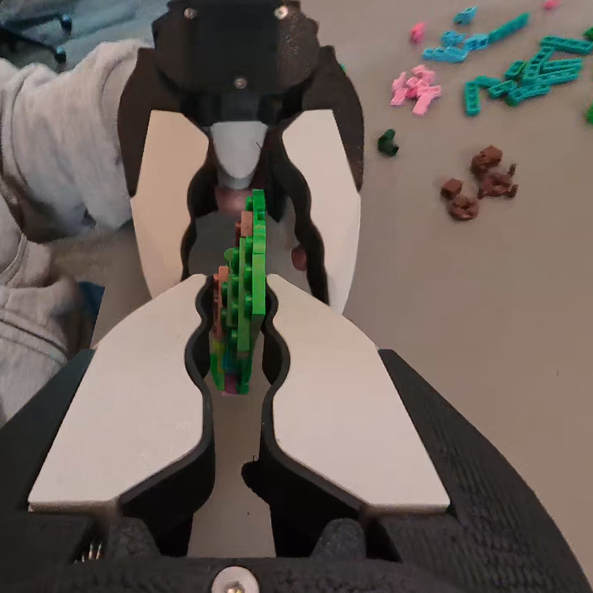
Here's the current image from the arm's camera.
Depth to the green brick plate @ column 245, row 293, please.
Around 10.9cm.
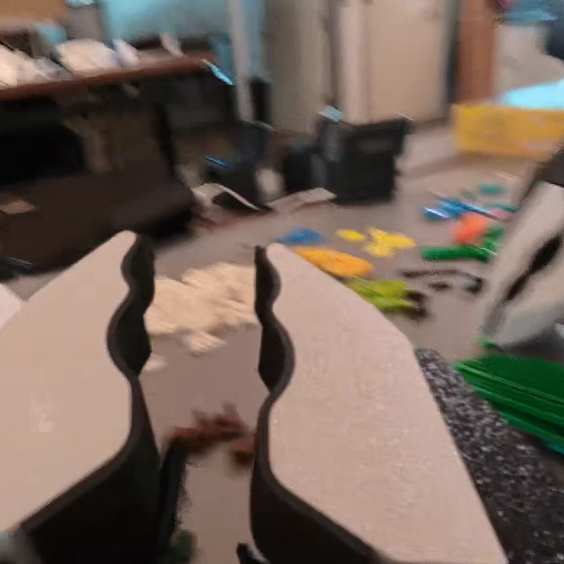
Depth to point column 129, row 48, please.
Around 200.4cm.
